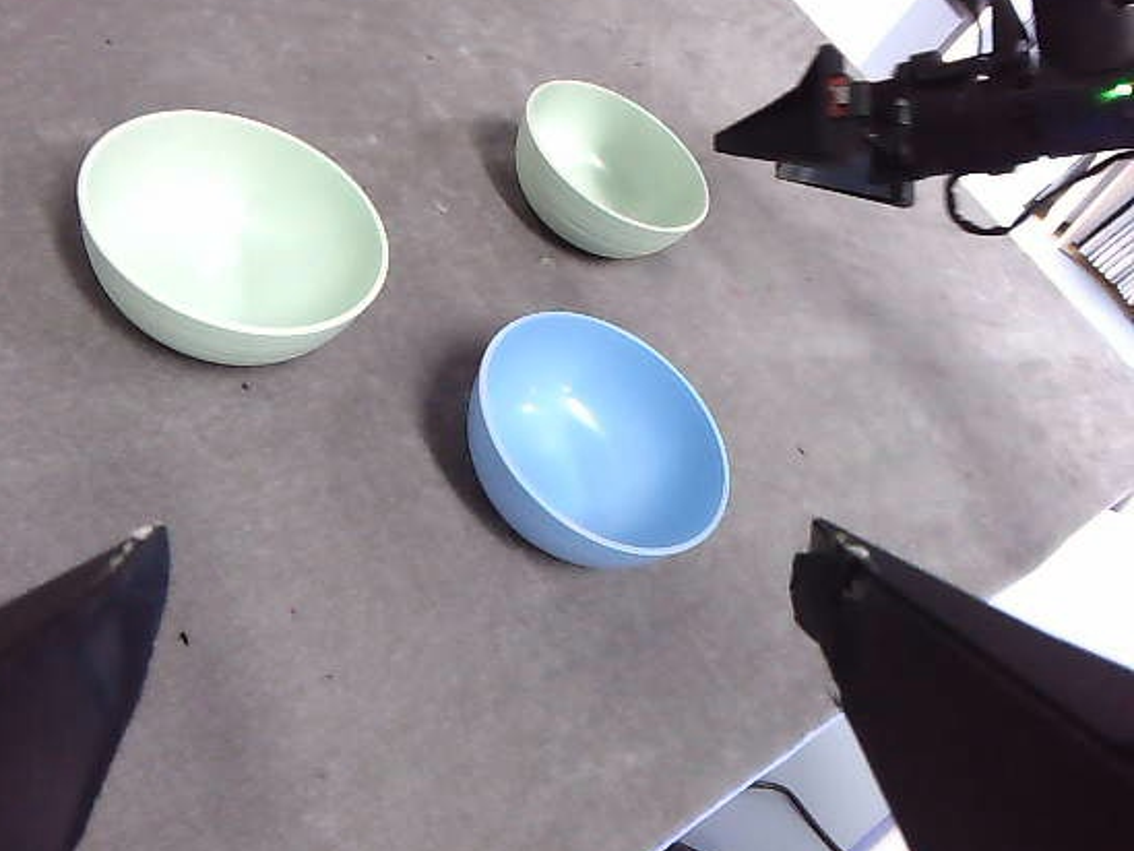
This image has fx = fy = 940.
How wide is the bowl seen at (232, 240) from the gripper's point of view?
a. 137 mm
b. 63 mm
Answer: a
